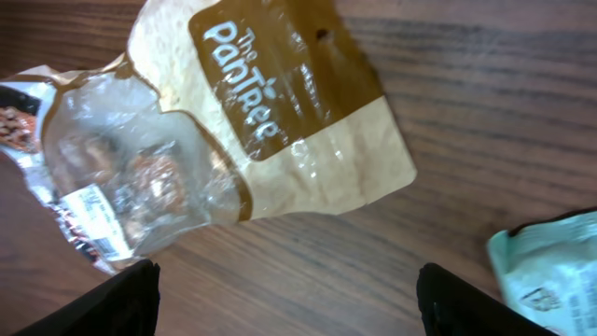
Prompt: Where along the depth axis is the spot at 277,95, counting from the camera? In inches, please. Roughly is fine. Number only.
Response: 5

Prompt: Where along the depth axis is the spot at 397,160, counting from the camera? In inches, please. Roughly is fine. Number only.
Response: 6

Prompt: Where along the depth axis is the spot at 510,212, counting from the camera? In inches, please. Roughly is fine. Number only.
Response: 5

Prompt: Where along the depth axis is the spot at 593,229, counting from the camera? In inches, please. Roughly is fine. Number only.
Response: 5

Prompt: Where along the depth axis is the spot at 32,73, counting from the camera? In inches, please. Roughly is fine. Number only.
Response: 7

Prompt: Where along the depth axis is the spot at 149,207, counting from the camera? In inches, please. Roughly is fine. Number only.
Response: 7

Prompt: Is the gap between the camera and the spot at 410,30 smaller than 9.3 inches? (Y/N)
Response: Y.

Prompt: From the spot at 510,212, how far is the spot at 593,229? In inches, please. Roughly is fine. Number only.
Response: 1

